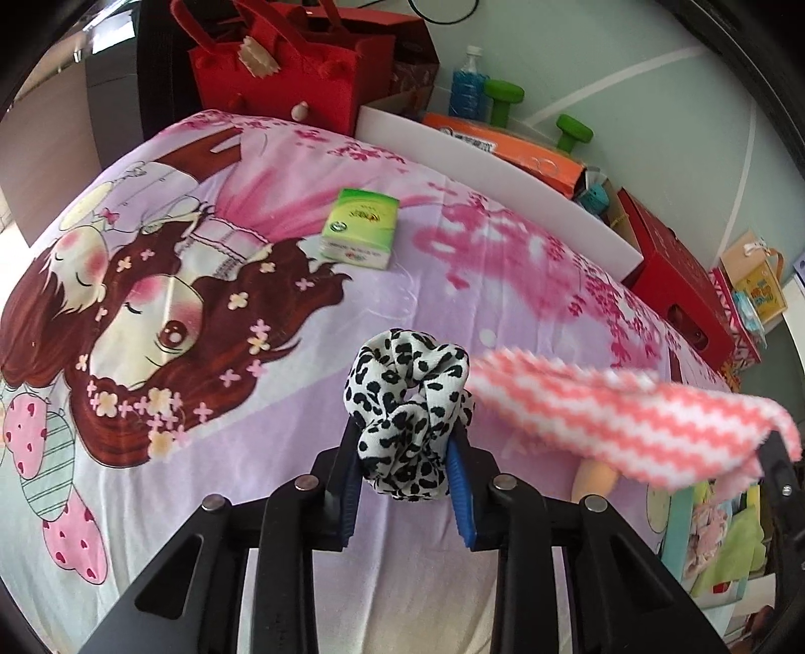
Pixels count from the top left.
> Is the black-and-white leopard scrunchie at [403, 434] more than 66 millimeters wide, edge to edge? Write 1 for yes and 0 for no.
0
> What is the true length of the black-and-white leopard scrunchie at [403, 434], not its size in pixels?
~60 millimeters.
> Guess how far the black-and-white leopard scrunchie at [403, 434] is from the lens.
~94 millimeters.
